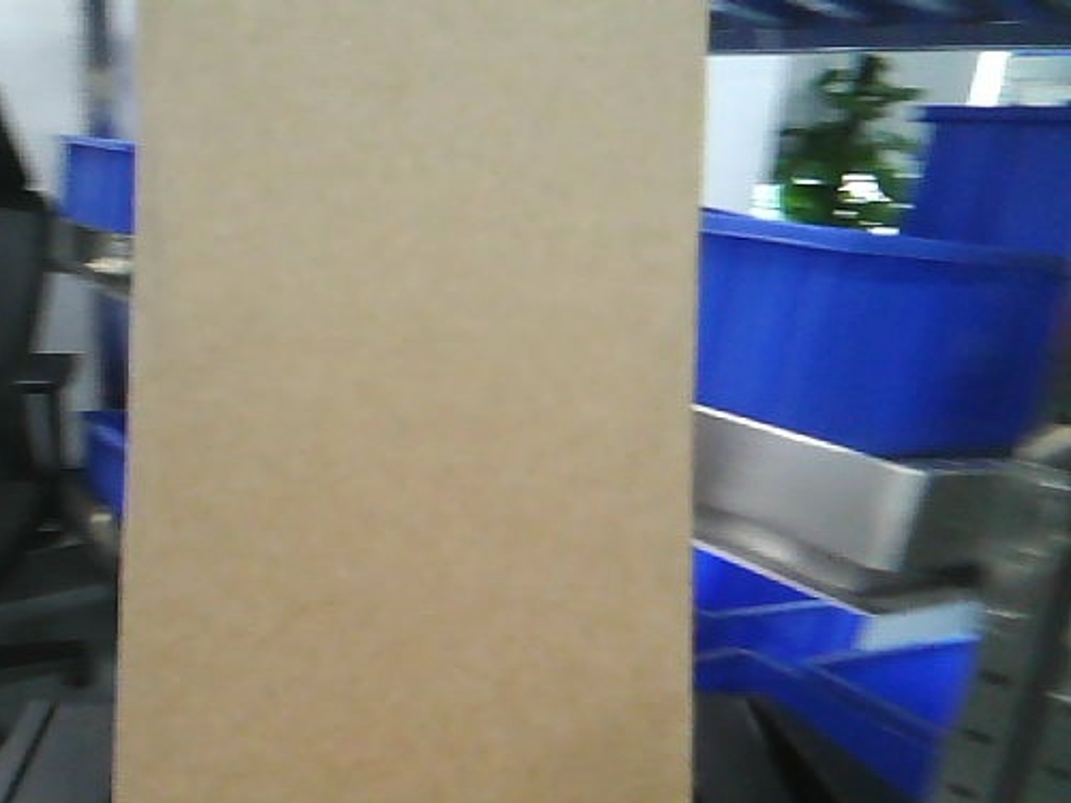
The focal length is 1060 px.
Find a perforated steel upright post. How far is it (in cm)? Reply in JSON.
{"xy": [1007, 752], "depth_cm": 73.3}
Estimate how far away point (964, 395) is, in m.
0.828
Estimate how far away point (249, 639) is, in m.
0.084
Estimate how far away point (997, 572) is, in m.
0.705
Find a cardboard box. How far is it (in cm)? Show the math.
Location: (408, 429)
Edge pixels: (129, 508), (690, 519)
Apparent span = sqrt((690 - 129)^2 + (519 - 508)^2) = 561 px
Actual span ≈ 4.5 cm
Depth = focal length * actual span / apparent span = 1060 * 4.5 / 561 = 8.5 cm
